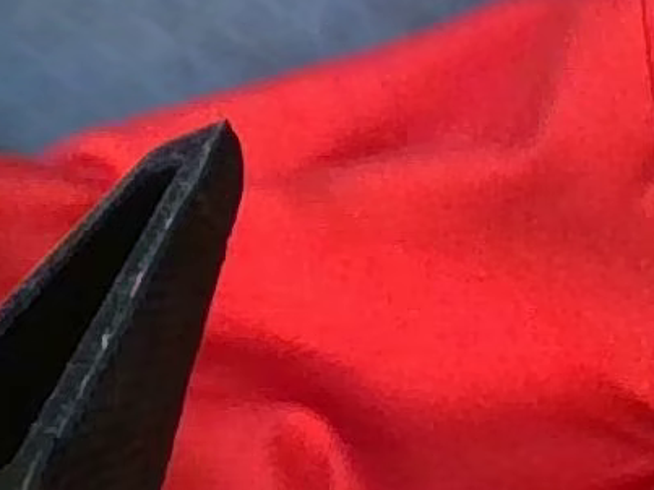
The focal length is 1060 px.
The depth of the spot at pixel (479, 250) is 16.7 centimetres.
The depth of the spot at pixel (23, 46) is 18.6 centimetres.
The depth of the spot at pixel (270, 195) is 17.4 centimetres.
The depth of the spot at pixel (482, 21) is 16.5 centimetres.
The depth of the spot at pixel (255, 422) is 18.2 centimetres.
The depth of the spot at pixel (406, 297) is 17.3 centimetres.
